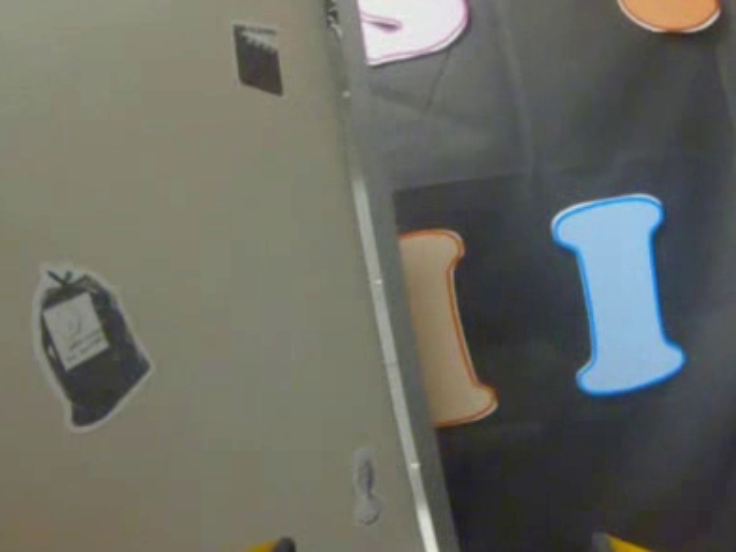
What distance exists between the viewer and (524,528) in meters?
0.813

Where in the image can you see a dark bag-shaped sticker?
(89,346)

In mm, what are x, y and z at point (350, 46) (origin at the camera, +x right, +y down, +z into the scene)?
(-15, -163, 356)

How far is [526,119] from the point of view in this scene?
2.504 ft

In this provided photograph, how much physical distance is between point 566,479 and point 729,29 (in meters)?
0.779

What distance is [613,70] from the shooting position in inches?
28.96

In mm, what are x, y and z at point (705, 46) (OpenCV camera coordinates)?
(449, -376, 703)

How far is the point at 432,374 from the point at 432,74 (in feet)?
1.512

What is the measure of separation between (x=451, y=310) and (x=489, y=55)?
1.299 ft

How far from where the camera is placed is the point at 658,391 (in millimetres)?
768

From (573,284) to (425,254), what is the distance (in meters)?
0.200

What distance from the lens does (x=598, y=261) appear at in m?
0.763

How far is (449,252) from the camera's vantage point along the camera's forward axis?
788 millimetres

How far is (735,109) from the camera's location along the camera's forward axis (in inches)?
27.71

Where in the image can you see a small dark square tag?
(258,59)

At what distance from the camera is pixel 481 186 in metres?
0.780

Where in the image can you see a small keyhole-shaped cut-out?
[365, 485]
